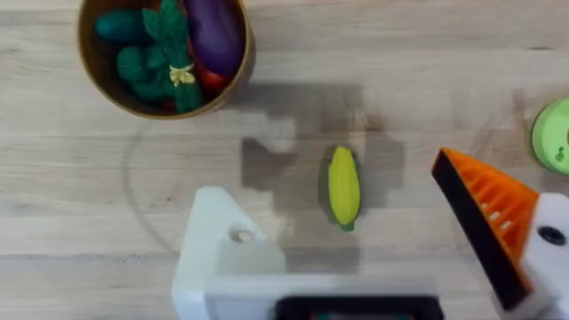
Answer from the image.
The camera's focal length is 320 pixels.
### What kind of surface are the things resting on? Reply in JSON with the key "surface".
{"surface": "light wood-grain surface"}

### Looking at this photo, what's the depth of the surface at (209, 163)?
About 37 centimeters

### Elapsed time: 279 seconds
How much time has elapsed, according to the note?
The elapsed time is 279 seconds.

### Between the surface at (463, 237) and the bucket seen at (164, 53), what's the distance?
About 38 centimeters

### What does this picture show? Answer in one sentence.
A robot or hand-held gripper is over a light wooden surface with a small yellow toy vegetable between its jaws and a container of toy vegetables nearby.

### What distance is the bucket seen at (164, 53) from the camera at?
About 29 centimeters

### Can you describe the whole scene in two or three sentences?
The view looks down on a pale wood-grain surface, with white and orange gripper parts at the bottom and right. A yellow, elongated toy vegetable with a green end lies near the middle, and a round container at the upper left holds purple, green and red toy produce. Part of a round light green object shows at the right edge.

